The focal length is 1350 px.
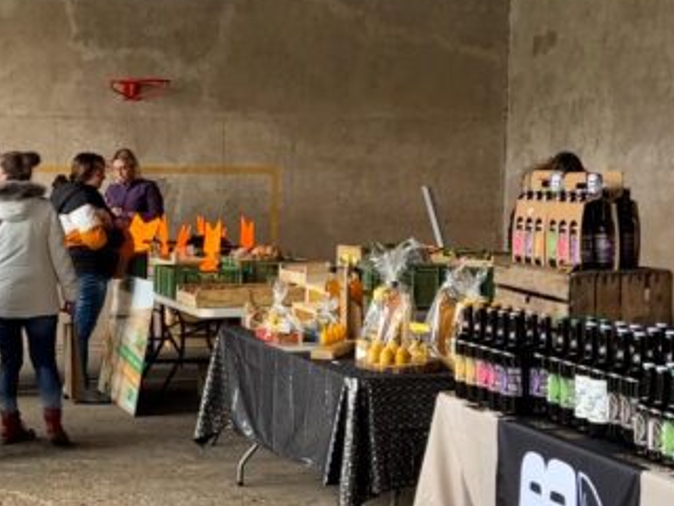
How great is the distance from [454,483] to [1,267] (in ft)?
12.0

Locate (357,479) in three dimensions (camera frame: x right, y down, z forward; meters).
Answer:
(0.07, 0.82, 4.92)

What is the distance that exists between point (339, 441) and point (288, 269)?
171 centimetres

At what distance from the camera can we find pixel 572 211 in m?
5.27

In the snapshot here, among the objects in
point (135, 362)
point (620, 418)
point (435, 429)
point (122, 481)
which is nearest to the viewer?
point (620, 418)

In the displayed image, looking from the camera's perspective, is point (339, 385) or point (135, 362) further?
point (135, 362)

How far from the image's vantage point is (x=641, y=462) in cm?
331

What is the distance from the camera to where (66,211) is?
848 centimetres

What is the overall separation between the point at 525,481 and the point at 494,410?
36 cm

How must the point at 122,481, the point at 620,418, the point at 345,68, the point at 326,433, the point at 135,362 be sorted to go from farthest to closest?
the point at 345,68
the point at 135,362
the point at 122,481
the point at 326,433
the point at 620,418

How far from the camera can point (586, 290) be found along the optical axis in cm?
520

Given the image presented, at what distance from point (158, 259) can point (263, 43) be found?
3.66m

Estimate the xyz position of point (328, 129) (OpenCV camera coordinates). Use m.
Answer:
(-0.09, -1.06, 11.79)

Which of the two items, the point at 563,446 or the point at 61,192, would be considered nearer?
the point at 563,446

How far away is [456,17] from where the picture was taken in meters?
12.3

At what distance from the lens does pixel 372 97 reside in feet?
39.3

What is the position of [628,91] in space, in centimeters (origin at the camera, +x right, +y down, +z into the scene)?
(221, -123, 1082)

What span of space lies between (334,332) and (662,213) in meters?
5.33

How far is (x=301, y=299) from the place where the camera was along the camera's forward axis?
6323 mm

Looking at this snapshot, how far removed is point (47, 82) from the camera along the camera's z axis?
1091 cm

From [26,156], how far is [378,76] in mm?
5013

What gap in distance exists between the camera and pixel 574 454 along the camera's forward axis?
11.4 ft
